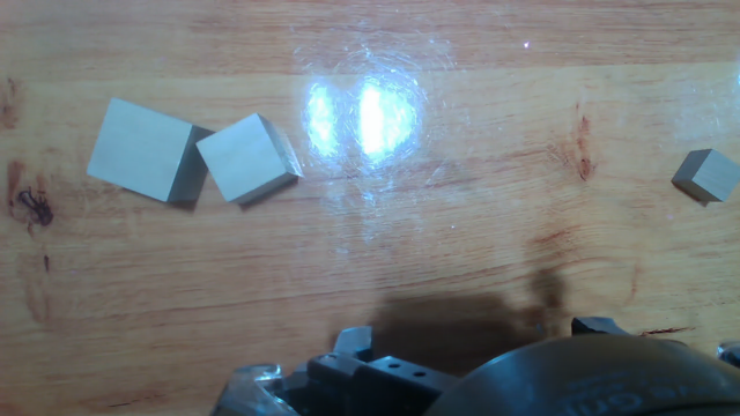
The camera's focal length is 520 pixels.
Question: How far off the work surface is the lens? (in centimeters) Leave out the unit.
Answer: 42.7

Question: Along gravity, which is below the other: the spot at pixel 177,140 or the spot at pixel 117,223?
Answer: spot at pixel 117,223

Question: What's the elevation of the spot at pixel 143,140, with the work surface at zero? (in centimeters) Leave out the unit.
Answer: 5.9

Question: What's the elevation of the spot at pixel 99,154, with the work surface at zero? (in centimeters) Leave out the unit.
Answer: 5.8

